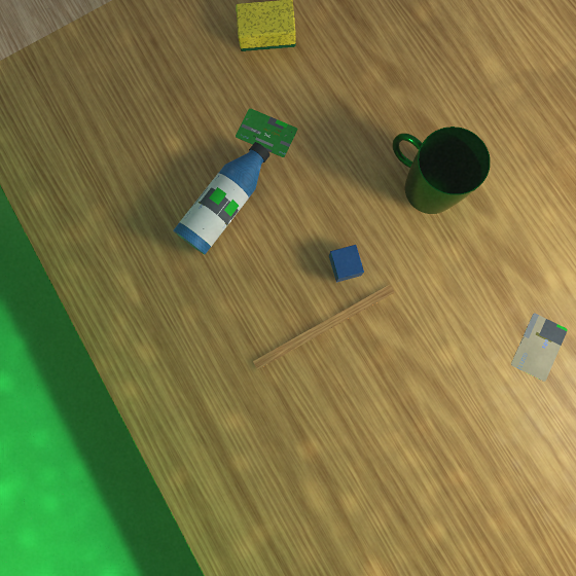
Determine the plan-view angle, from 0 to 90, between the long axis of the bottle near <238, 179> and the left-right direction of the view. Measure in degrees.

54 degrees.

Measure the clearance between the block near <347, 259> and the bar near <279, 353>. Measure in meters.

0.03 meters.

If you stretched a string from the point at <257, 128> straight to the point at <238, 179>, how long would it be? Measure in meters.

0.12 meters.

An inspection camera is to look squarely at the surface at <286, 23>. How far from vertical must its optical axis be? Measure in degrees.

0 degrees.

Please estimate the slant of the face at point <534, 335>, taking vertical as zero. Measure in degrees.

90 degrees.

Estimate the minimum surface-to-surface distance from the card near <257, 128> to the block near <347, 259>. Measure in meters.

0.17 meters.

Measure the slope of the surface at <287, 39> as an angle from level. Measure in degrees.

90 degrees.

